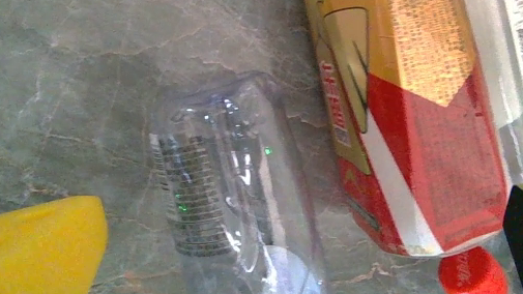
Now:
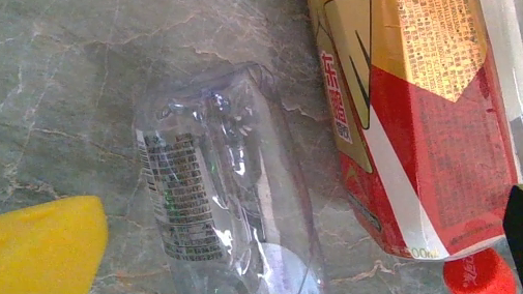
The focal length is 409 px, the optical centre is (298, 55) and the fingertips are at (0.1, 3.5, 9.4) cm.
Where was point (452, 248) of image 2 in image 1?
[445, 245]
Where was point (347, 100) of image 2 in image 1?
[346, 107]
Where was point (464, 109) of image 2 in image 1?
[455, 113]
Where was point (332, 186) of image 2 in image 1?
[332, 190]
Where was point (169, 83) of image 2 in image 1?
[178, 91]
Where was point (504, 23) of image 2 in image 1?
[491, 34]
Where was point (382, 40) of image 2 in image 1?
[378, 50]
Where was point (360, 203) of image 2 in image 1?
[359, 205]
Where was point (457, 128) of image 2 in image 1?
[448, 132]
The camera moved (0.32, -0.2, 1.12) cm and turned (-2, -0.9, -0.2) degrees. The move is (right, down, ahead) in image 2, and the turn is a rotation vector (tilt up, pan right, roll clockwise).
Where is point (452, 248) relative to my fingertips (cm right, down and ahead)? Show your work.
Match in image 1: (445, 245)
Lens distortion: small
With the camera's turn undone = (445, 245) rotated by (2, 0.9, 0.2) degrees = (449, 229)
Parallax in y = 229 - 248 = -19 px
Pixels from centre = 229 - 55 = 174 px
Depth = (focal length * move down - pixels from centre * move ahead) / parallax = (409 * (-0.2) - 174 * 1.12) / (-19) = (-81.8 - 194.88) / (-19) = -276.68 / (-19) = 14.6 cm
Right of the camera = (x - centre x) * depth / focal length = (452 - 298) * 14.6 / 409 = 5.5 cm
Down from the camera = (y - centre y) * depth / focal length = (248 - 55) * 14.6 / 409 = 6.9 cm
From the fingertips = (right, down, depth) - fingertips = (5.5, 6.9, 14.6) - (0.1, 3.5, 9.4) = (5.4, 3.4, 5.2) cm
Between the fingers? no
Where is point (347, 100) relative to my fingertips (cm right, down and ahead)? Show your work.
Match in image 1: (346, 107)
Lens distortion: small
With the camera's turn undone = (346, 107) rotated by (2, 0.9, 0.2) degrees = (352, 93)
Parallax in y = 93 - 100 = -7 px, too small to triangulate
Depth ~ 15.7 cm
Right of the camera = (x - centre x) * depth / focal length = (347 - 298) * 15.7 / 409 = 1.9 cm
Down from the camera = (y - centre y) * depth / focal length = (100 - 55) * 15.7 / 409 = 1.7 cm
From the fingertips = (right, down, depth) - fingertips = (1.9, 1.7, 15.7) - (0.1, 3.5, 9.4) = (1.8, -1.8, 6.3) cm
Between the fingers? no
